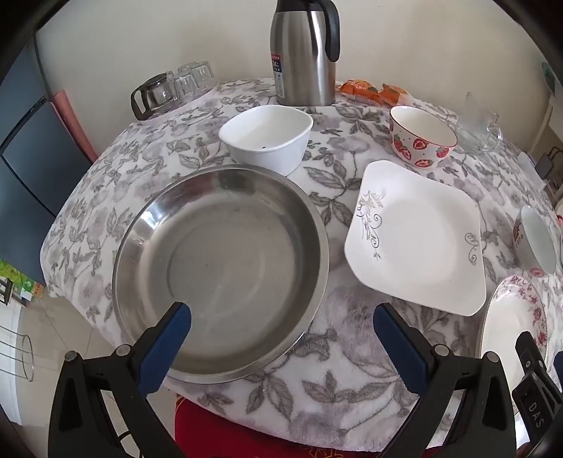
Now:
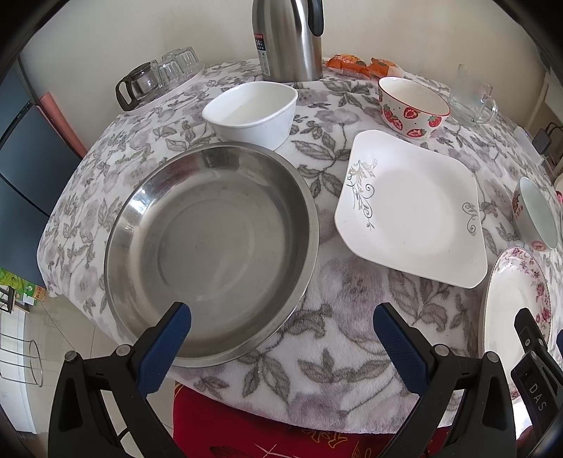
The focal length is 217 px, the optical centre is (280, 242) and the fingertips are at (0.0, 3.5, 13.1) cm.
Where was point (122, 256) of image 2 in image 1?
[131, 268]
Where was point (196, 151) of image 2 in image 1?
[211, 171]
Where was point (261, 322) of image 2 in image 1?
[269, 344]
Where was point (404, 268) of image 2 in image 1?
[407, 297]
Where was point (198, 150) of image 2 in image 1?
[214, 170]
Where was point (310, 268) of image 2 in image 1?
[320, 295]
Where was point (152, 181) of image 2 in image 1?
[166, 197]
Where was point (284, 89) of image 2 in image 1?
[300, 115]
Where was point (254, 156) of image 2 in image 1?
[269, 181]
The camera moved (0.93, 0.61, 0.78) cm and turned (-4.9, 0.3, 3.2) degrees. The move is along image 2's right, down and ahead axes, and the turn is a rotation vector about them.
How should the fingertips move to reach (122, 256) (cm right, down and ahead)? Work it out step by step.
In image 1: (131, 268)
Lens distortion: too large to triangulate
Depth by eye ~ 20.2 cm
Right of the camera ~ -18.3 cm
Down from the camera ~ 1.7 cm
Offset = (right, down, depth) - fingertips = (-18.3, 1.7, 20.2) - (0.0, 3.5, 13.1) = (-18.3, -1.8, 7.1) cm
Would closing now pinch that exact spot? no
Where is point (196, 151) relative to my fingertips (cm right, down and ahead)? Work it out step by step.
In image 1: (211, 171)
Lens distortion: too large to triangulate
Depth by eye ~ 23.0 cm
Right of the camera ~ -10.1 cm
Down from the camera ~ -10.9 cm
Offset = (right, down, depth) - fingertips = (-10.1, -10.9, 23.0) - (0.0, 3.5, 13.1) = (-10.1, -14.4, 9.9) cm
Would closing now pinch that exact spot? no
